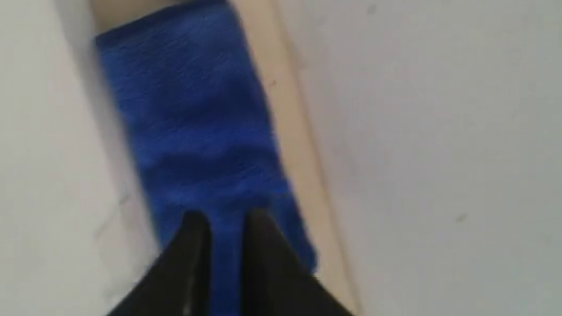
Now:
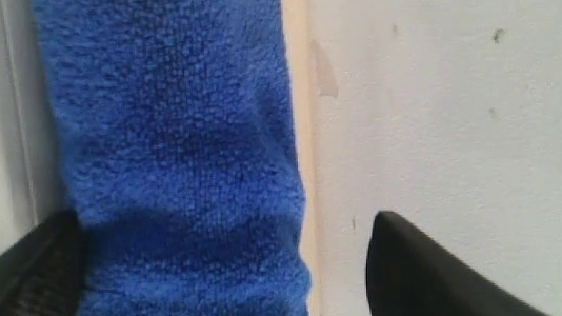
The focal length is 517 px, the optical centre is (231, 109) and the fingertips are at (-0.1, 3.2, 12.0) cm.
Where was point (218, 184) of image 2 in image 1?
[207, 133]
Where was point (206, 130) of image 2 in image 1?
[194, 105]
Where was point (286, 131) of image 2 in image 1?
[251, 96]
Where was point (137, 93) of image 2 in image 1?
[154, 95]
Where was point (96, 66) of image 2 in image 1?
[132, 88]
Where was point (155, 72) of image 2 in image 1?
[160, 83]
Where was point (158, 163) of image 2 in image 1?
[172, 129]
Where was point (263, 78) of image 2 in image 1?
[227, 70]
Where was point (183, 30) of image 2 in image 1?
[170, 58]
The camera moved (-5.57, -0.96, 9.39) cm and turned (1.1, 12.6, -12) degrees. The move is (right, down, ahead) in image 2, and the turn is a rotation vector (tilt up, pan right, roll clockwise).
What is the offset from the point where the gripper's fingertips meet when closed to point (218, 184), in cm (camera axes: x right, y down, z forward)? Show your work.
Match in image 1: (207, 133)
Lens distortion: small
Without the rotation = (207, 133) rotated by (-1.1, -12.6, 12) degrees = (85, 126)
Disparity in x = 85 - 218 = -133 px
Pixels from centre = 85 - 231 = -146 px
Depth = (focal length · move right - pixels from centre · move ahead) / disparity = (517 · (-5.57) - (-146) · 9.39) / (-133) = (-2879.69 - (-1370.94)) / (-133) = -1508.75 / (-133) = 11.3 cm
Right of the camera = (x - centre x) · depth / focal length = (218 - 231) · 11.3 / 517 = -0.3 cm
Down from the camera = (y - centre y) · depth / focal length = (184 - 109) · 11.3 / 517 = 1.6 cm
Offset = (right, down, depth) - fingertips = (-0.3, 1.6, 11.3) - (-0.1, 3.2, 12.0) = (-0.2, -1.6, -0.7) cm
Between the fingers? maybe
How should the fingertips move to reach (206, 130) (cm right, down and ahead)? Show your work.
Match in image 1: (194, 105)
Lens distortion: small
Without the rotation = (194, 105) rotated by (-1.1, -12.6, 12) degrees = (78, 95)
Disparity in x = 78 - 206 = -128 px
Pixels from centre = 78 - 231 = -153 px
Depth = (focal length · move right - pixels from centre · move ahead) / disparity = (517 · (-5.57) - (-153) · 9.39) / (-128) = (-2879.69 - (-1436.67)) / (-128) = -1443.02 / (-128) = 11.3 cm
Right of the camera = (x - centre x) · depth / focal length = (206 - 231) · 11.3 / 517 = -0.5 cm
Down from the camera = (y - centre y) · depth / focal length = (130 - 109) · 11.3 / 517 = 0.5 cm
Offset = (right, down, depth) - fingertips = (-0.5, 0.5, 11.3) - (-0.1, 3.2, 12.0) = (-0.4, -2.7, -0.7) cm
Between the fingers? no
